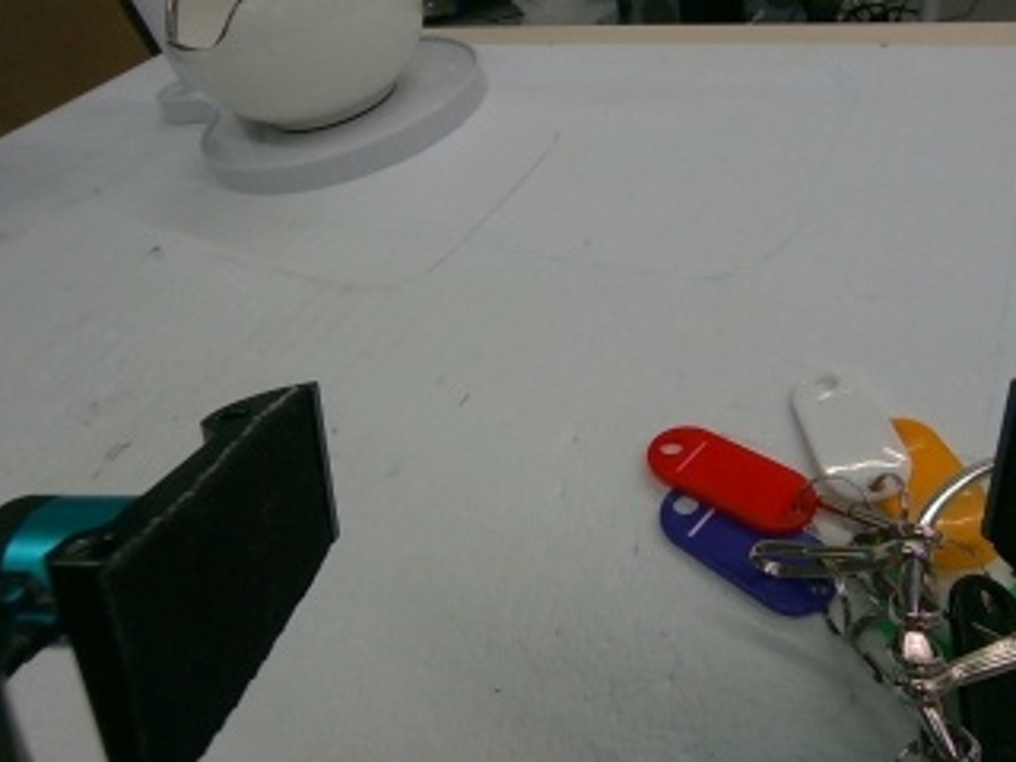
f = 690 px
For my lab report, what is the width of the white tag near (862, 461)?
About 2.2 cm

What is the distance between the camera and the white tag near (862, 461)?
About 17.3 cm

